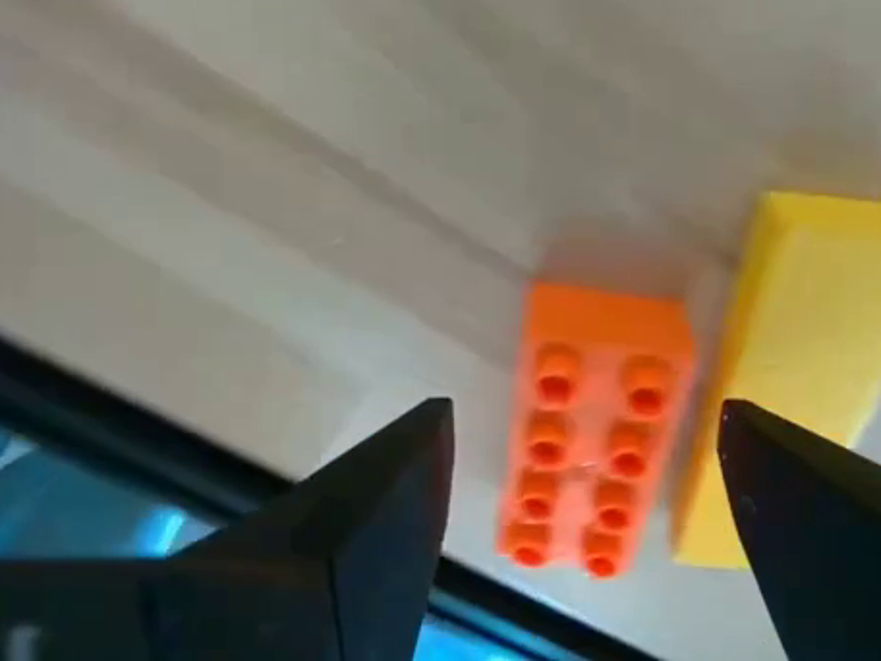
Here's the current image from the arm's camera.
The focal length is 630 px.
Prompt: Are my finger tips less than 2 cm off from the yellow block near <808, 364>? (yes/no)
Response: No.

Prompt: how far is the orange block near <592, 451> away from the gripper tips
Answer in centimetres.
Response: I estimate 0.9 cm.

